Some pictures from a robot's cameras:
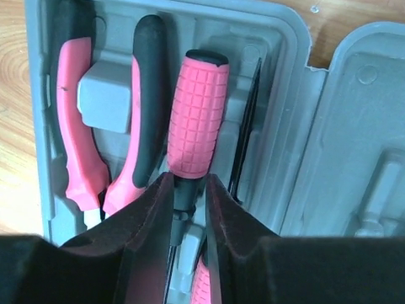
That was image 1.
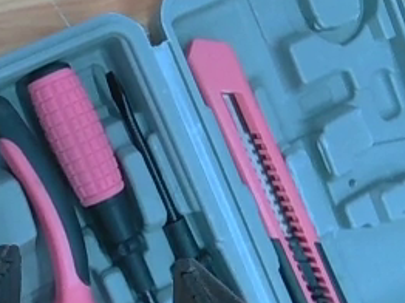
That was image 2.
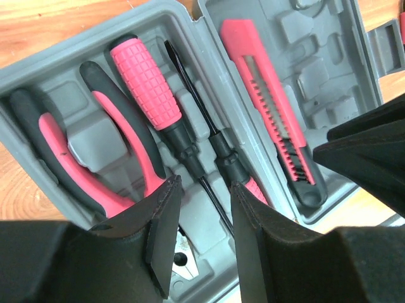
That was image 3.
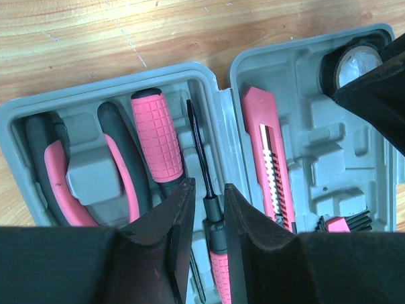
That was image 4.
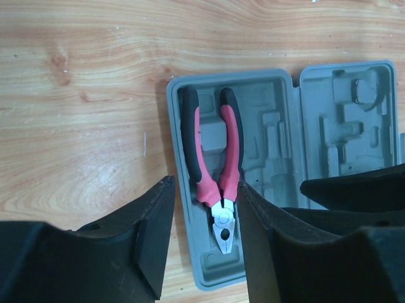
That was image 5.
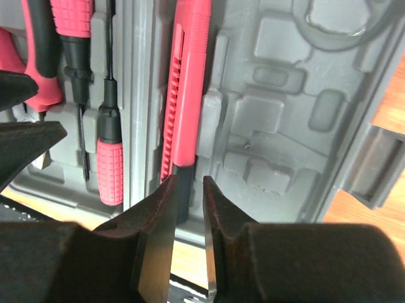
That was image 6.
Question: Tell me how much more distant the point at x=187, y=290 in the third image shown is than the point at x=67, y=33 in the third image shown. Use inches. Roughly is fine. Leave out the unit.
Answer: 2

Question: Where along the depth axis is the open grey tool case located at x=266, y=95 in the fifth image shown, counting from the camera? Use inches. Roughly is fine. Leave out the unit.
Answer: 10

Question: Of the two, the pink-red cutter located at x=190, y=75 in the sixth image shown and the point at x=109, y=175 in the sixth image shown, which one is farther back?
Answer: point at x=109, y=175 in the sixth image shown

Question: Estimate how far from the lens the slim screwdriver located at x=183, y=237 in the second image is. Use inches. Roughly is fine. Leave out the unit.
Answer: 10

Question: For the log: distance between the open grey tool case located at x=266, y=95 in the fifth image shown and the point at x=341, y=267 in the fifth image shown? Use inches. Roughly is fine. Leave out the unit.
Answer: 9

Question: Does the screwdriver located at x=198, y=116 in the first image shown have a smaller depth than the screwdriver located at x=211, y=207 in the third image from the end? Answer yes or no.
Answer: yes

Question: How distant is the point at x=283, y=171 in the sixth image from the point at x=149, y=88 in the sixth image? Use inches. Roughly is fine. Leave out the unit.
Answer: 4

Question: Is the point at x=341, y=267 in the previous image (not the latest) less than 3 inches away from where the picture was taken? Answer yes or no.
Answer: yes

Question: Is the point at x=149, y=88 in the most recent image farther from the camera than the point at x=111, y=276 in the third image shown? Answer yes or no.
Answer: yes

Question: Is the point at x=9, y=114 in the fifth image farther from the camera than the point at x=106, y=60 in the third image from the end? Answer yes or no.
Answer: yes

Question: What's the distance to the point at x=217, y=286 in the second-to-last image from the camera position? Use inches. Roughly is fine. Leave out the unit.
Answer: 9

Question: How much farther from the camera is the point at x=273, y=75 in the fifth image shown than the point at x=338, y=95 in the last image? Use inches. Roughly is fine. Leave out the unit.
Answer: 4

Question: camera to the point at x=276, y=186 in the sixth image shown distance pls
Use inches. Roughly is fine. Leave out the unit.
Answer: 6

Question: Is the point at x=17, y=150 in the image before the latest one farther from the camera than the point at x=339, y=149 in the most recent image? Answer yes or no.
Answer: yes

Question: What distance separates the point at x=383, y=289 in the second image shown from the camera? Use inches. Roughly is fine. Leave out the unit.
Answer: 12

